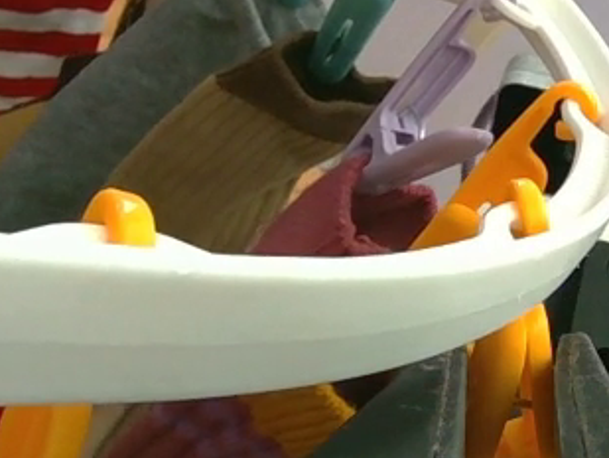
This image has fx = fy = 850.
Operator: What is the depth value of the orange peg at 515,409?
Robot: 12.7 cm
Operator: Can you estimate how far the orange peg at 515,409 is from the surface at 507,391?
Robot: 0.3 cm
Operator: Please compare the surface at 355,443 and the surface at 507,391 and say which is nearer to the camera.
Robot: the surface at 355,443
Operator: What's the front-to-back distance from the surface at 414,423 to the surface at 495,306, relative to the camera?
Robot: 2.6 cm
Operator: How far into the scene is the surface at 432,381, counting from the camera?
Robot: 10.8 cm
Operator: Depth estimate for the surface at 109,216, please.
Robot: 10.1 cm
